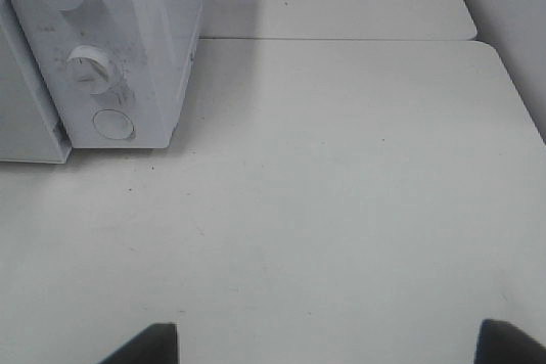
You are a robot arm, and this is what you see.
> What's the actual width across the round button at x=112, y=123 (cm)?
Around 3.6 cm
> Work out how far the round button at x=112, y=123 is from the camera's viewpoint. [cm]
Around 48.5 cm
